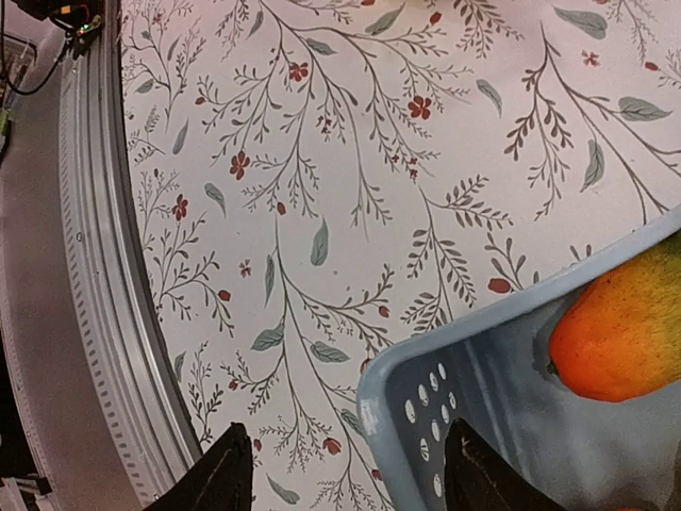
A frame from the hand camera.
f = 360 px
- the orange-and-yellow mango-like toy at (624, 330) vertical displacement from gripper boresight, wrist camera (millimetres; use signs: + is down): -25
- the orange-and-yellow mango-like toy at (624, 330) observed depth (millimetres): 92
- the orange-and-yellow mango-like toy at (624, 330) side relative to gripper (left/right): right
